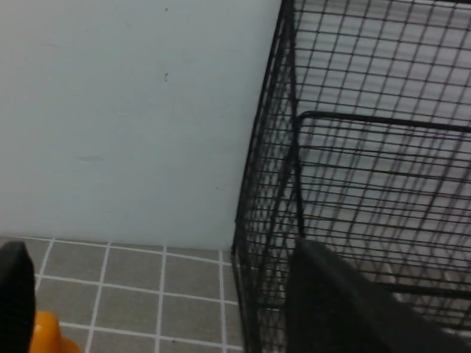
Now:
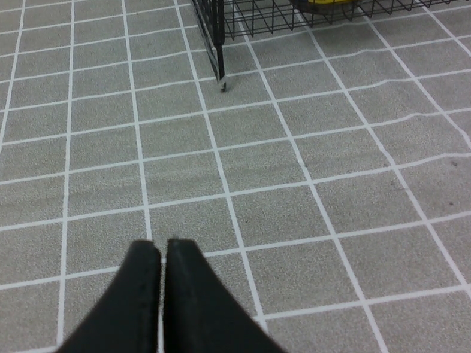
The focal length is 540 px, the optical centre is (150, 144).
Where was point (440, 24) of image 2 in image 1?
out of view
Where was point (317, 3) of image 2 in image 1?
out of view
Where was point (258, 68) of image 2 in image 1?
out of view
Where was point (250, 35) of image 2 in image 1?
out of view
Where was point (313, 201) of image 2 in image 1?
out of view
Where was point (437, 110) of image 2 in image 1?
out of view
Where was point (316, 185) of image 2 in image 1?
out of view
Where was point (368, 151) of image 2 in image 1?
out of view
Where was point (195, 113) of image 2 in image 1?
out of view
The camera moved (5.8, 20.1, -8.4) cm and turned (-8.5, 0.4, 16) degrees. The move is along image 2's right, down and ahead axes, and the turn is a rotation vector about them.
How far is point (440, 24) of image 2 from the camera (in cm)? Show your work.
In image 1: out of view, so can't triangulate
Depth by eye ≈ 44.3 cm
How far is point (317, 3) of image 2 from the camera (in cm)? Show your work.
In image 1: out of view, so can't triangulate
Depth by eye ≈ 43.3 cm
